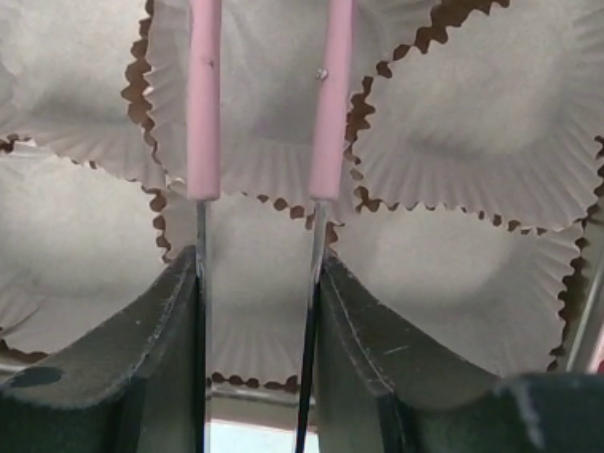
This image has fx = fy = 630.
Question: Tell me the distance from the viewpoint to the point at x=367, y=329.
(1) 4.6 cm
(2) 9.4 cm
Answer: 2

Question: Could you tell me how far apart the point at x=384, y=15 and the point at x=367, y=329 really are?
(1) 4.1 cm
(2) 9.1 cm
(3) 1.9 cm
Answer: 2

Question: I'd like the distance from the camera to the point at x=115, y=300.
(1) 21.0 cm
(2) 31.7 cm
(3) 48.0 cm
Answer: 1

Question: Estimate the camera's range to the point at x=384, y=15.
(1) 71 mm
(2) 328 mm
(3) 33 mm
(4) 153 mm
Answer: 4

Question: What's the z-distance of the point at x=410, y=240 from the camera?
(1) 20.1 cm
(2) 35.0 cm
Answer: 1

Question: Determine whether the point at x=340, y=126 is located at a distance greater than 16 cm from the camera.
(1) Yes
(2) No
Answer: 2

